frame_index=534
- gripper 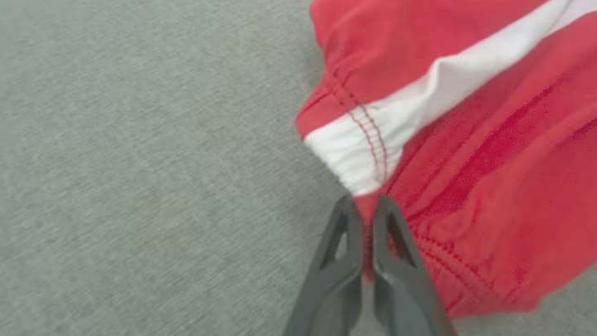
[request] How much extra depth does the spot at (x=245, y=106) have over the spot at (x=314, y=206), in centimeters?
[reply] 3
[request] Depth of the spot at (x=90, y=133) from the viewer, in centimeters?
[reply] 18
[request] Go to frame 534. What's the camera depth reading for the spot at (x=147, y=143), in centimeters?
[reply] 18
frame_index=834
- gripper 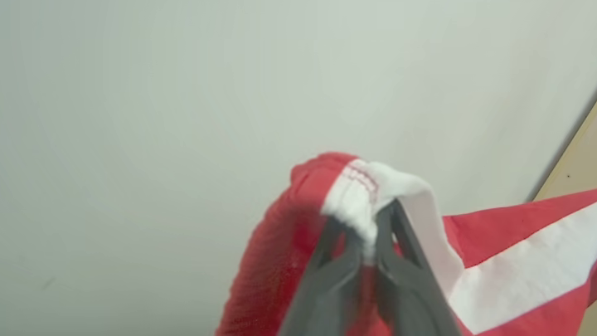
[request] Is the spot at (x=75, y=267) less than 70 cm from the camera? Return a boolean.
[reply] True
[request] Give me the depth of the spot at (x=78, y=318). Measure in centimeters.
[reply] 53
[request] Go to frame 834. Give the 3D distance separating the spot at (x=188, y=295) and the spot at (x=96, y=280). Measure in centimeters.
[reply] 13
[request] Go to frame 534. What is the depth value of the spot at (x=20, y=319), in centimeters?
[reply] 13
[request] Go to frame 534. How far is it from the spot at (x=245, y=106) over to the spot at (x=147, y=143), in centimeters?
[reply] 4
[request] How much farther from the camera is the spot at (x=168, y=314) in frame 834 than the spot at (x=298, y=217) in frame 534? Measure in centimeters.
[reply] 45
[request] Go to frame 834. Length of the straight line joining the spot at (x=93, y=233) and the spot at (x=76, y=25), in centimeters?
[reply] 24
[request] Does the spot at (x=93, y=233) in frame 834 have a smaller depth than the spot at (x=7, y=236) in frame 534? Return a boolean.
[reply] False
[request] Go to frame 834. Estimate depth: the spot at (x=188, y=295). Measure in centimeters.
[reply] 60
